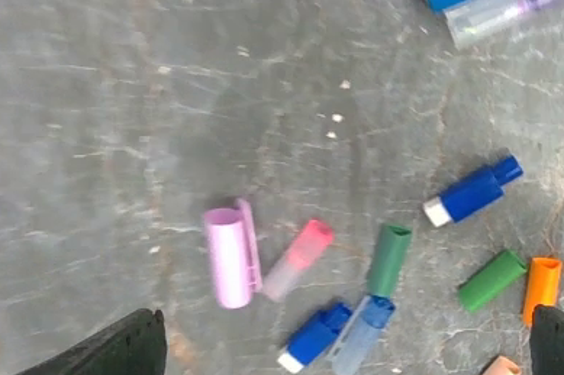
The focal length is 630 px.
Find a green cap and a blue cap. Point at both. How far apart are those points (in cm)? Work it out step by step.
Green cap: at (396, 236), depth ≈ 26.0 cm
Blue cap: at (315, 335), depth ≈ 28.1 cm
Offset in the image plane ≈ 5.6 cm
Depth offset = 28.1 - 26.0 = 2.1 cm
Distance = √(offset in the image plane² + depth offset²) = √(5.6² + 2.1²) = 6.0 cm
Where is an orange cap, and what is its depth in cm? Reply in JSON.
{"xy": [545, 265], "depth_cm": 26.6}
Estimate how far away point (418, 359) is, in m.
0.294
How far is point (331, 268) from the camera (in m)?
0.279
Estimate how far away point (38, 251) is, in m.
0.286
